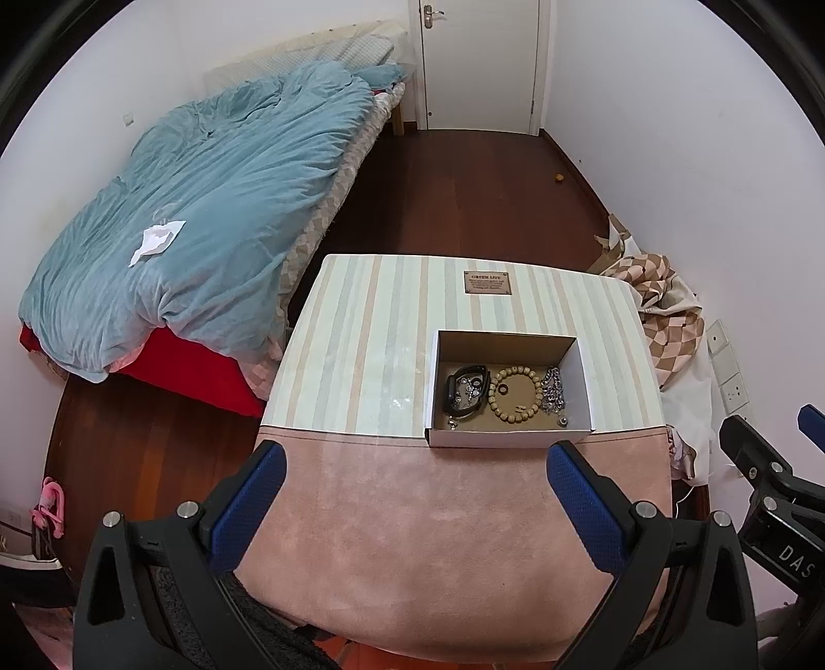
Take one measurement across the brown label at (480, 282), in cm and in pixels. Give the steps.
Physical size ≈ 7.4 cm
Endpoints: (464, 282), (509, 283)
Size in pixels = sqrt((509 - 464)^2 + (283 - 282)^2) = 45 px
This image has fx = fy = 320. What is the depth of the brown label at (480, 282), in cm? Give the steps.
Depth = focal length * physical size / size in pixels = 320 * 7.4 / 45 = 52.6 cm
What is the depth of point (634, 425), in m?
0.350
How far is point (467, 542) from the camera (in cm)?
29.9
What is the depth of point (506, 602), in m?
0.255
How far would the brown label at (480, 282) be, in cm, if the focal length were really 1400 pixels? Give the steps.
Depth = focal length * physical size / size in pixels = 1400 * 7.4 / 45 = 230.2 cm
